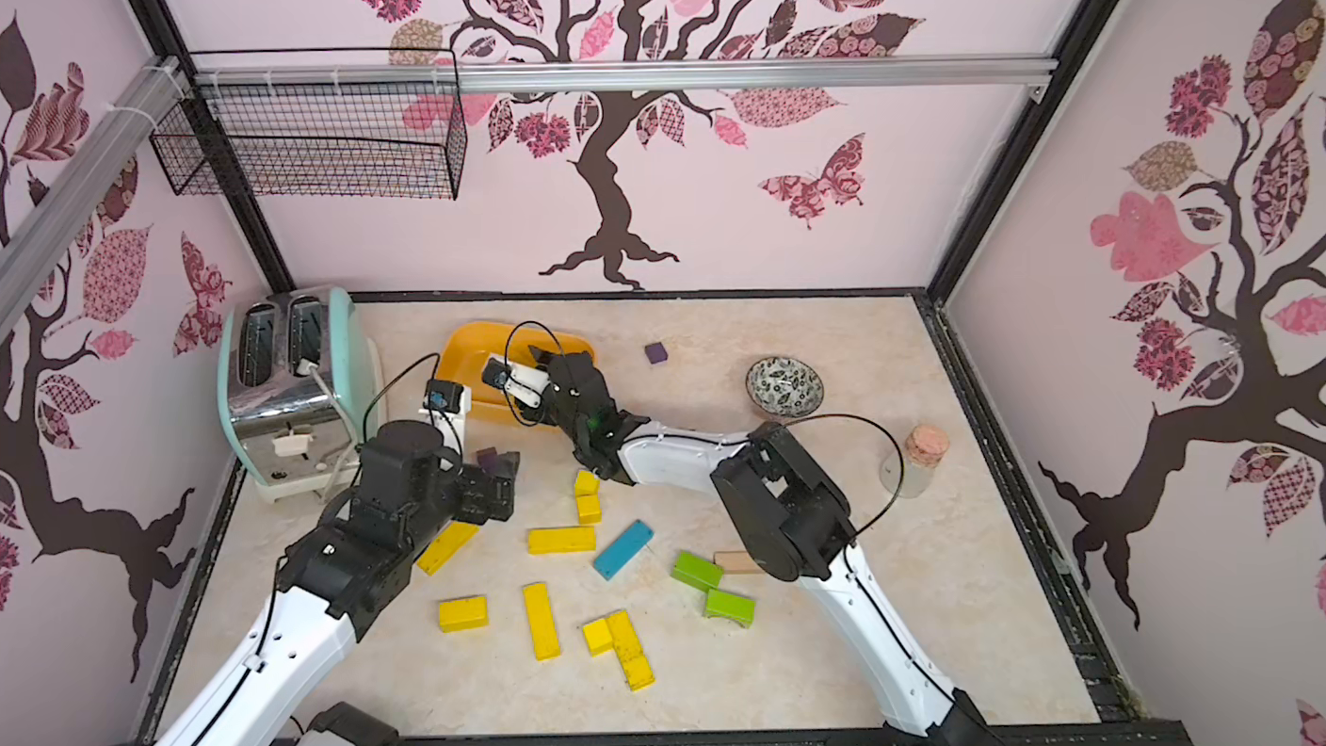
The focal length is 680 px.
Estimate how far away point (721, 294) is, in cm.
127.1
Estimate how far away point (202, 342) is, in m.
1.006
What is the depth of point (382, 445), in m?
0.568
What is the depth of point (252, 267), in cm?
115.6
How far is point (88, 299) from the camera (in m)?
0.774
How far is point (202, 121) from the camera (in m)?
0.943
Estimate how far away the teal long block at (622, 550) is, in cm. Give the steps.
Real size ~ 9.3 cm
Edge pixels: (598, 575), (647, 525)
Size in pixels = sqrt((647 - 598)**2 + (575 - 525)**2) = 70 px
Depth = focal length * real size / size in pixels = 680 * 9.3 / 70 = 90.3 cm
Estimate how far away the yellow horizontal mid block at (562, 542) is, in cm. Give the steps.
Real size ~ 9.6 cm
Edge pixels: (527, 542), (598, 542)
Size in pixels = 598 - 527 = 71 px
Depth = focal length * real size / size in pixels = 680 * 9.6 / 71 = 91.9 cm
